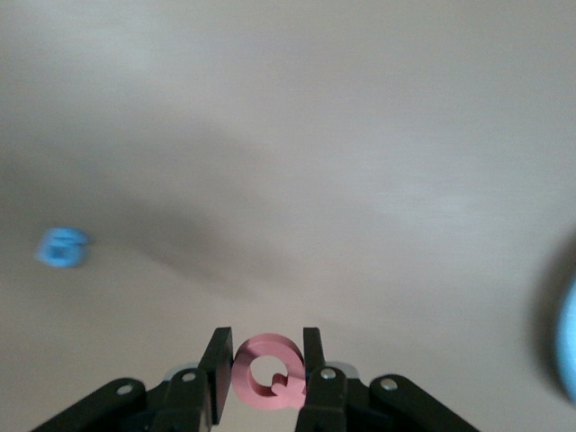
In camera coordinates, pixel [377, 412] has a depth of 103 mm.
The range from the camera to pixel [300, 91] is 260 mm.
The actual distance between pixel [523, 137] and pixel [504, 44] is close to 70 mm.
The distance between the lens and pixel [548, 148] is 267 mm.
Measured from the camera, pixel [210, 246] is 277 mm away.
